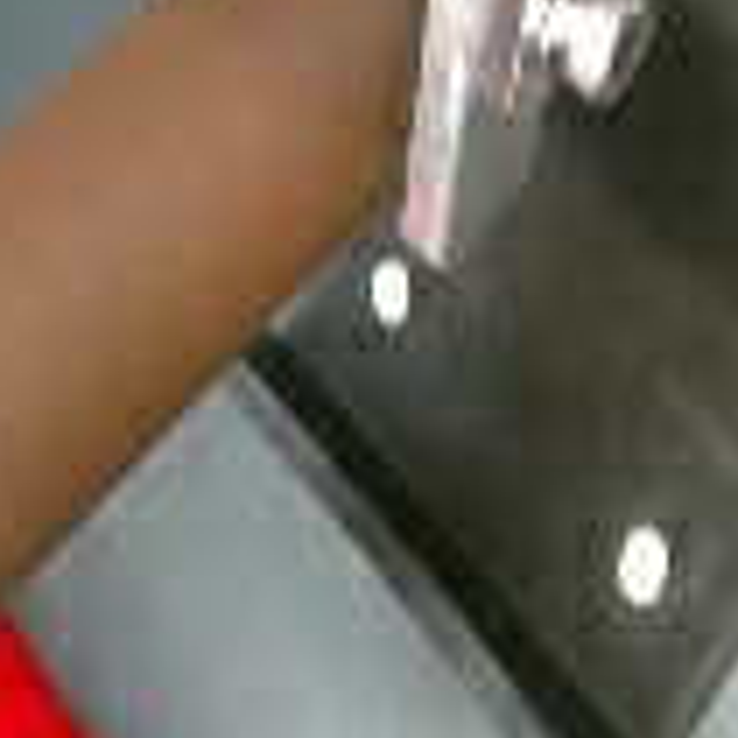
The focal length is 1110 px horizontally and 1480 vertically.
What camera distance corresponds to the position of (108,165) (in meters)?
0.128

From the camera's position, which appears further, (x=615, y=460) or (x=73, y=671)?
(x=73, y=671)

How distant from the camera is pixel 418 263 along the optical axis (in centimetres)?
27.3

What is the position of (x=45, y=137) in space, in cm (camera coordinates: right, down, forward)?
(-3.9, -2.1, 12.9)

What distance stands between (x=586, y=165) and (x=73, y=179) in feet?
0.531

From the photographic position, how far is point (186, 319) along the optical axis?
0.131 metres

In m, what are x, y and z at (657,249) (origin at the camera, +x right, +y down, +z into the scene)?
(0.065, -0.021, 0.255)

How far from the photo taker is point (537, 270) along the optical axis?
0.264 m

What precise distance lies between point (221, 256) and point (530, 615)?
14.3 cm

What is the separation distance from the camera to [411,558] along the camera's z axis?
0.215 m

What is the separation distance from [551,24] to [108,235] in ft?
0.175

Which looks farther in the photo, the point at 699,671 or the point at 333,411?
the point at 333,411

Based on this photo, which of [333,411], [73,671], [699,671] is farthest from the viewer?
[73,671]

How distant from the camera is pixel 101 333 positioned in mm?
124

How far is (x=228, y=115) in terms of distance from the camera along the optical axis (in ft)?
0.440

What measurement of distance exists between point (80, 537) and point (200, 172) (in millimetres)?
191

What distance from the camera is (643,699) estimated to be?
0.245m

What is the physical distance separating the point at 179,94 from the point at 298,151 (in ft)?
0.053

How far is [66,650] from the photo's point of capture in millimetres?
303

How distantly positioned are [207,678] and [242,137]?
0.176 m

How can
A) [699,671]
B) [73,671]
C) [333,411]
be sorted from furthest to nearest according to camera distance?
[73,671], [333,411], [699,671]

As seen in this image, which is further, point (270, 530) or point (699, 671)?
point (270, 530)

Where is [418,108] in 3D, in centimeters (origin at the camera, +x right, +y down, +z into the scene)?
(0.6, -2.4, 13.6)
